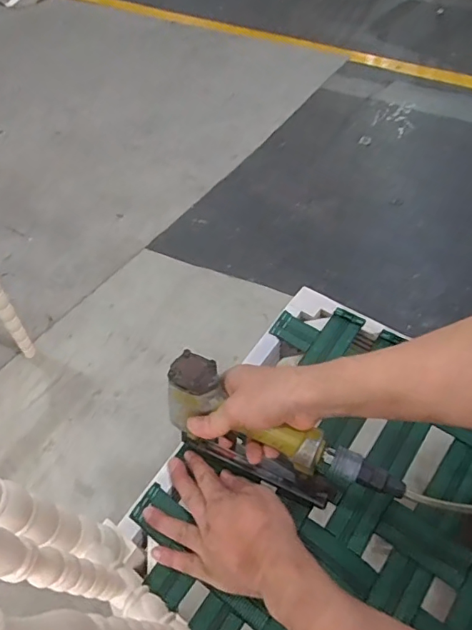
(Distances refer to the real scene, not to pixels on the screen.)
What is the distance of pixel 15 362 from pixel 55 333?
0.115 m

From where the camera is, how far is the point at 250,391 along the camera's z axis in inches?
18.87

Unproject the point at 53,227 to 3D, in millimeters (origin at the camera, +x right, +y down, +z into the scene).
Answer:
(-590, -283, 1579)

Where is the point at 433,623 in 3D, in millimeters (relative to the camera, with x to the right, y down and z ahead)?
(186, 289, 485)

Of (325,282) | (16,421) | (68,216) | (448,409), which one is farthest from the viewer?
(68,216)

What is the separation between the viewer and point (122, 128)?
1973 millimetres

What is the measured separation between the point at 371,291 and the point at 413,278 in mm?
129

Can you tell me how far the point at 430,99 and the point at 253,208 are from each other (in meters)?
1.036

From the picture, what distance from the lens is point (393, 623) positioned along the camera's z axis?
1.299 feet

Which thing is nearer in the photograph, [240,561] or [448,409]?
[448,409]

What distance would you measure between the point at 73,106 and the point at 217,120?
1.891 ft

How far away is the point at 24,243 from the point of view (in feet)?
4.928

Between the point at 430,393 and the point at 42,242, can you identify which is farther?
the point at 42,242

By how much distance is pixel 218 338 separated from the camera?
1.260m

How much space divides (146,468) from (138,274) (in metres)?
0.549

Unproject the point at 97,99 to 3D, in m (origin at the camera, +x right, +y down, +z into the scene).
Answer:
(-0.573, -0.890, 1.995)

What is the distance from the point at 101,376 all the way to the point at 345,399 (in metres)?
0.855

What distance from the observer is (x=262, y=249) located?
4.676 ft

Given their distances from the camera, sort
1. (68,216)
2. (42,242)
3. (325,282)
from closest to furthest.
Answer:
(325,282) < (42,242) < (68,216)

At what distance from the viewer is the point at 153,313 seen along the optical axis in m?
1.305

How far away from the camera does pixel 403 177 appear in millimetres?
1666

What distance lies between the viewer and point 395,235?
1464mm

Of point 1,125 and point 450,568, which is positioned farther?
point 1,125
